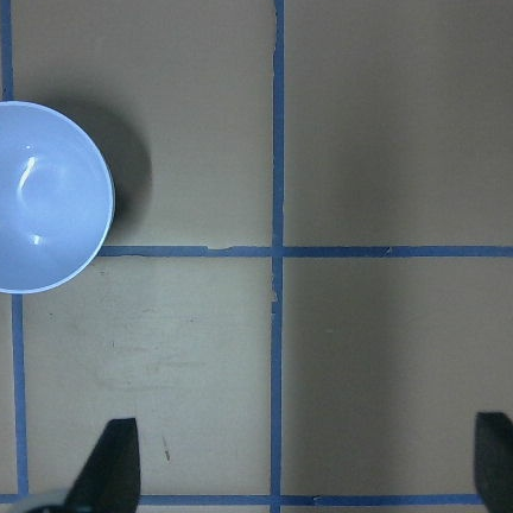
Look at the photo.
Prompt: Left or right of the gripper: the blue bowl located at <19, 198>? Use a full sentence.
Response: For alignment with the blue bowl located at <19, 198>, the direction of travel is left.

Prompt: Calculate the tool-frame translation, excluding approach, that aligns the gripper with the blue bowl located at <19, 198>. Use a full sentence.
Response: Aligning the claw with the blue bowl located at <19, 198> in gripper coordinates takes 22.4 cm left and 5.0 cm up.

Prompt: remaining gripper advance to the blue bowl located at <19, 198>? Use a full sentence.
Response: Moving straight along its axis, the tool tip reaches the level of the blue bowl located at <19, 198> after 33.0 cm.

